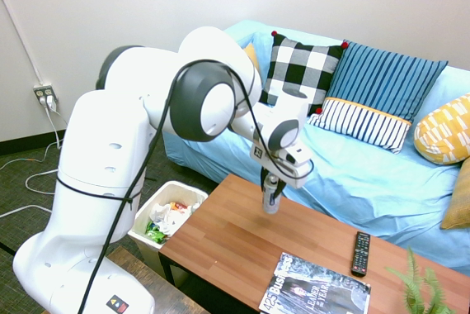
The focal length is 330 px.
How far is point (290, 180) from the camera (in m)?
0.932
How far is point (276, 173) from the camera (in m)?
0.965
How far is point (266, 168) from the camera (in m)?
1.003
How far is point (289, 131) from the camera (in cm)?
77.9
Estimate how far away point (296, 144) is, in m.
0.885
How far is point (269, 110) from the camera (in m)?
0.800
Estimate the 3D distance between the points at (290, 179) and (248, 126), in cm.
22.3
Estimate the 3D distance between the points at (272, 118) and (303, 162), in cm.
17.0
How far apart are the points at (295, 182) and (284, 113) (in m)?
0.217
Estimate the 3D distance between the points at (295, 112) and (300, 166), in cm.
15.6
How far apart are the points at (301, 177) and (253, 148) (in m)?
0.187
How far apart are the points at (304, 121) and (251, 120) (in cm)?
15.2
